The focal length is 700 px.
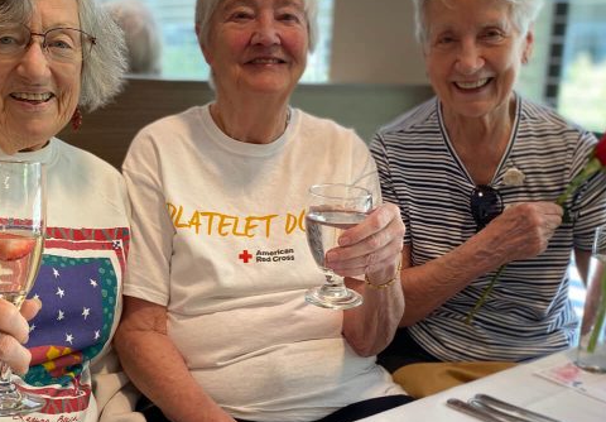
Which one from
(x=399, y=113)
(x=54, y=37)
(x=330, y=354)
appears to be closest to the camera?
(x=54, y=37)

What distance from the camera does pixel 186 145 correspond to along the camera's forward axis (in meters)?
1.47

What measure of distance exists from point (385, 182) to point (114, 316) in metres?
0.74

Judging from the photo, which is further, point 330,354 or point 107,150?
point 107,150

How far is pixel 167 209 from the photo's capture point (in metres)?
1.39

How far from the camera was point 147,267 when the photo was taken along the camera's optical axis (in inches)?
53.7

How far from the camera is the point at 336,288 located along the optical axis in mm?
1088

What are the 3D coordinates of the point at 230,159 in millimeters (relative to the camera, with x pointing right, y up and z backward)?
(-155, 108, -1481)

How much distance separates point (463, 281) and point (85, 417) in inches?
32.9

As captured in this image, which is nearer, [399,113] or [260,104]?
[260,104]

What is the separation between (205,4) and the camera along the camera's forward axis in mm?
1510

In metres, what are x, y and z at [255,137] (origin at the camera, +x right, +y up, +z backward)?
(-0.10, 0.16, -1.53)

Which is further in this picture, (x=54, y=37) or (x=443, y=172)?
(x=443, y=172)

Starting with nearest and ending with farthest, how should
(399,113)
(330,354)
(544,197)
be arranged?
(330,354) < (544,197) < (399,113)

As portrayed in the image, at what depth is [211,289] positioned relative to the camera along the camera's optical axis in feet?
4.53

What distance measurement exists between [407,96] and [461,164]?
1210 millimetres

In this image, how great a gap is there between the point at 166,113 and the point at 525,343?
45.4 inches

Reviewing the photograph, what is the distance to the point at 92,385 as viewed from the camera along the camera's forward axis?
53.5 inches

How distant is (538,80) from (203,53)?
6.19 feet

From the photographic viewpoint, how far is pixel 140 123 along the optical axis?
1948 millimetres

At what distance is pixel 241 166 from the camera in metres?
1.48

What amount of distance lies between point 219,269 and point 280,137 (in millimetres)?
346

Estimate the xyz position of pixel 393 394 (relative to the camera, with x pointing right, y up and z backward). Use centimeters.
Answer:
(19, -39, -147)
